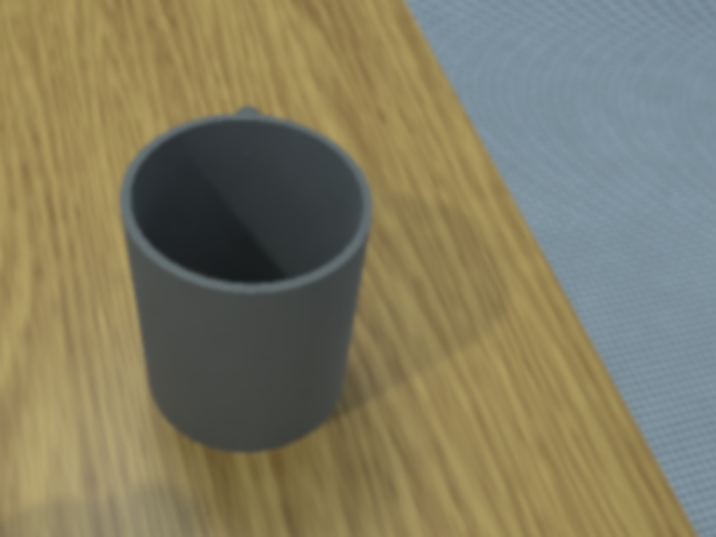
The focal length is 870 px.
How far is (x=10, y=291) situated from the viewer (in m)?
0.375

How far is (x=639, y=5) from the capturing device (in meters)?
2.191

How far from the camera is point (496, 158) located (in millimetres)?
1762

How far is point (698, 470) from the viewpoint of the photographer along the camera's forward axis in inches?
52.64

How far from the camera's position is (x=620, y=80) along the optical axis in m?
1.980

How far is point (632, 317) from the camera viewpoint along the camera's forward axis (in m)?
1.529

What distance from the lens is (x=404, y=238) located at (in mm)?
420

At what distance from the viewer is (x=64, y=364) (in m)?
0.354

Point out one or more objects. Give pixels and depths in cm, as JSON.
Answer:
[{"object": "mug", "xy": [245, 230], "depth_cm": 35.4}]
